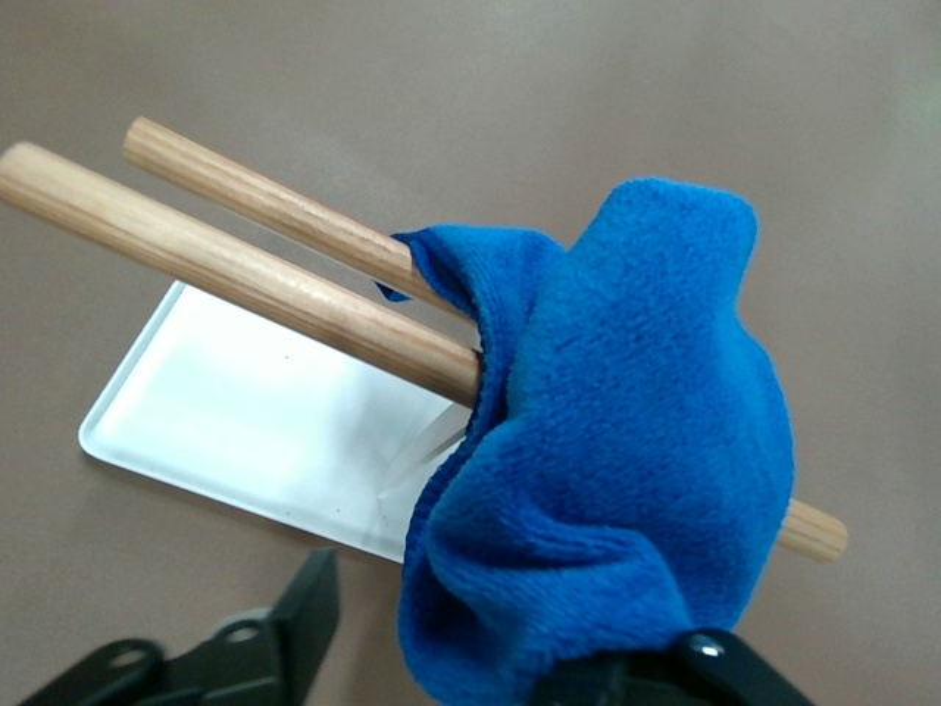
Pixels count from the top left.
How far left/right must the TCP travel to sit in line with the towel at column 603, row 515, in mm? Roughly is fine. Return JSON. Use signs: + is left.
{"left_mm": -34}
